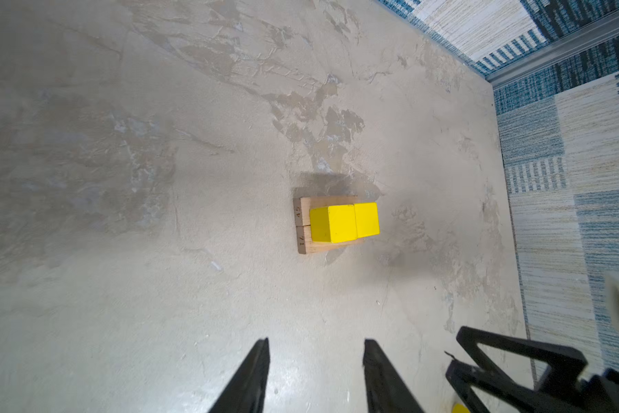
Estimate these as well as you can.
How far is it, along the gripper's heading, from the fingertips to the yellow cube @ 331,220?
4.2 in
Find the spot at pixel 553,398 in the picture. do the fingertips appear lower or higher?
higher
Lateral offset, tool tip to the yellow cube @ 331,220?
0.5 in to the right
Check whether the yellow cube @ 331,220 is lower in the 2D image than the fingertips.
no
